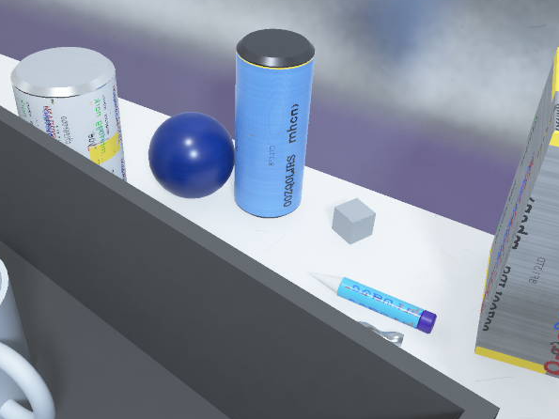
straight-line distance the point at column 330, row 416 to the cube at column 353, row 221 ... 20 centimeters
point-to-point distance the can at column 271, row 120–the point at column 435, row 123 ... 19 centimeters
the cube at column 353, row 221 z distance from camera ... 48 centimeters
the point at column 171, row 113 → the point at column 423, row 211 length ... 33 centimeters
spatial distance the point at column 148, row 399 to the point at column 51, row 63 ... 22 centimeters
the can at column 271, row 120-the point at column 330, row 416 closer to camera ... the point at column 330, row 416
